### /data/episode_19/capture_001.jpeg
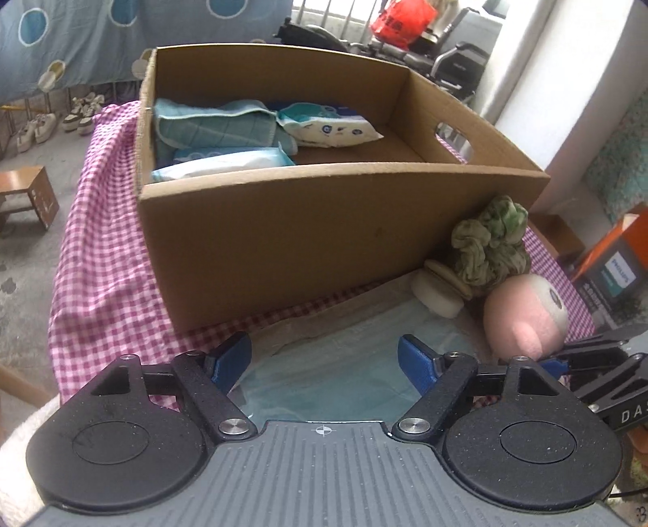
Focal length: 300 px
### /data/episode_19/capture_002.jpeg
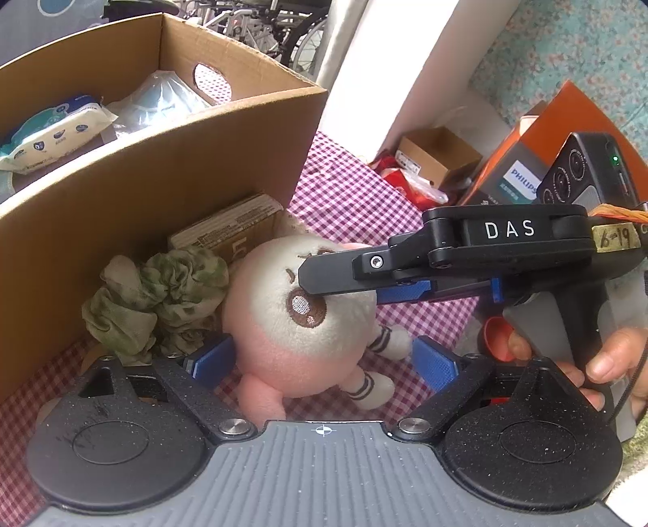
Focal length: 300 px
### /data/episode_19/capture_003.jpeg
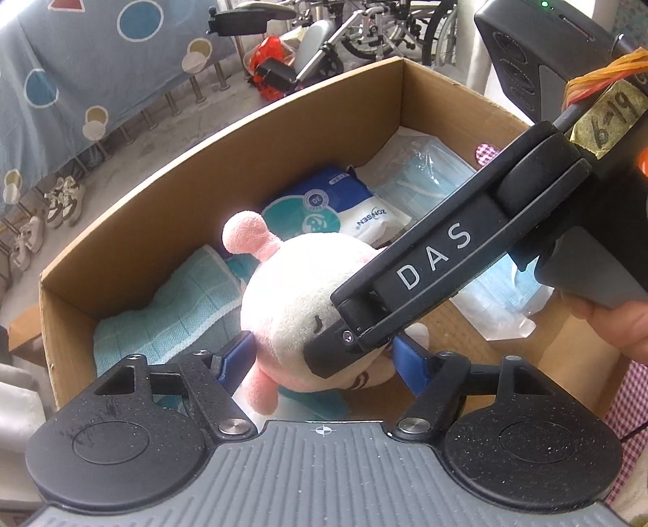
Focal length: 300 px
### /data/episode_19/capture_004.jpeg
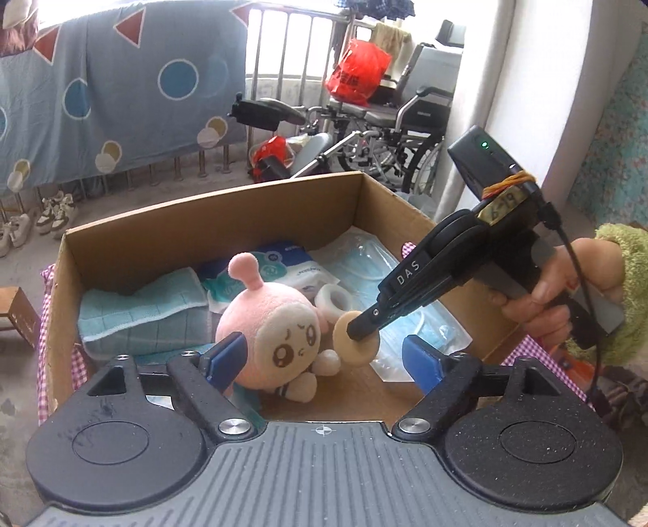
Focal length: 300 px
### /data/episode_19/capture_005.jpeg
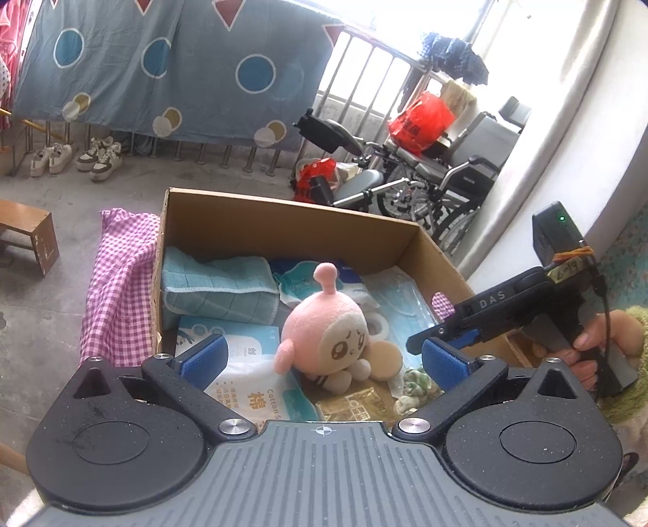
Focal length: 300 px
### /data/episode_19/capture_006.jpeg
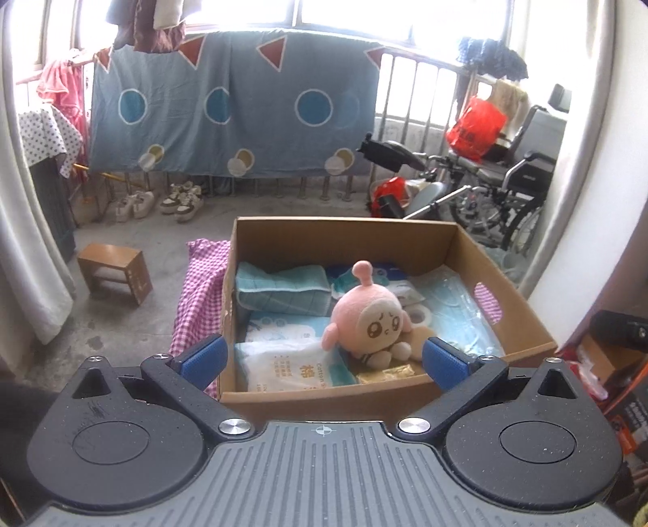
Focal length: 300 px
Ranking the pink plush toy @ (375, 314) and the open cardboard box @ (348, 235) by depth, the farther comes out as the open cardboard box.
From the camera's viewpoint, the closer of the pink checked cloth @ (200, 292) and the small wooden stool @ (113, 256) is the pink checked cloth.
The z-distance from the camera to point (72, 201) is 129.2 cm.
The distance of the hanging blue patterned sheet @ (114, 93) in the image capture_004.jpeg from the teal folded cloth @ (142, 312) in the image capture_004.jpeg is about 137.6 cm.
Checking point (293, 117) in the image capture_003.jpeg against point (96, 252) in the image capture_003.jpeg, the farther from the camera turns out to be point (293, 117) in the image capture_003.jpeg.
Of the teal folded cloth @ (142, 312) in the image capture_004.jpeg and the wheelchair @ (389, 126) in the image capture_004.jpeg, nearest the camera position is the teal folded cloth.
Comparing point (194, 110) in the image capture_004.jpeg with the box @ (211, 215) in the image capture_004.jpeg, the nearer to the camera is the box @ (211, 215) in the image capture_004.jpeg.
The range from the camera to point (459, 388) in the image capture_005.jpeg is 7.1 cm.
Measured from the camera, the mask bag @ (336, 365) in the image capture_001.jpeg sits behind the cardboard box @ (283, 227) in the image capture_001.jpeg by 5.3 cm.
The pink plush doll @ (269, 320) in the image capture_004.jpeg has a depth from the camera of 21.4 cm.
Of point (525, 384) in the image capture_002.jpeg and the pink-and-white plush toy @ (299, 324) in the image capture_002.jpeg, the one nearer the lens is point (525, 384) in the image capture_002.jpeg.
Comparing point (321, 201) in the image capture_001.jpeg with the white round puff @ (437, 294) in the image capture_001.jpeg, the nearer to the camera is point (321, 201) in the image capture_001.jpeg.
